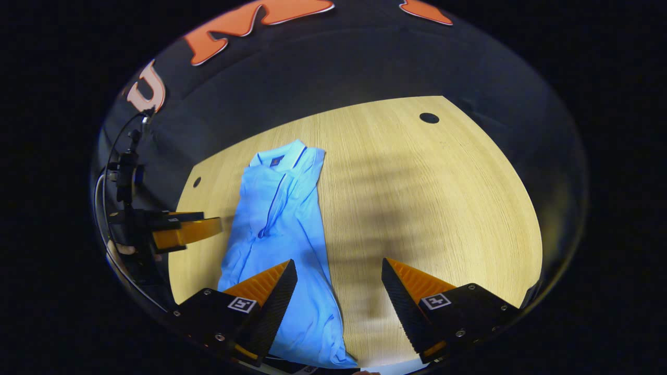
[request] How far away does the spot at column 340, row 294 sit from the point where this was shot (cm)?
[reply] Estimated at 20.4 cm.
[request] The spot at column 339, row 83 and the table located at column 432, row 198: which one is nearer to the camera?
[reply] Should be the table located at column 432, row 198.
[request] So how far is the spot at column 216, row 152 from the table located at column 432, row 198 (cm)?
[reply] Roughly 75.5 cm in a straight line.
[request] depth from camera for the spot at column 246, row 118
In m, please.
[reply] Somewhere near 0.437 m.
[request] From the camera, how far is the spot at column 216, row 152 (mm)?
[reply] 556 mm from the camera.
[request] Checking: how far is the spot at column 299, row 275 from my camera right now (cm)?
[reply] It's roughly 23.1 cm from the lens.
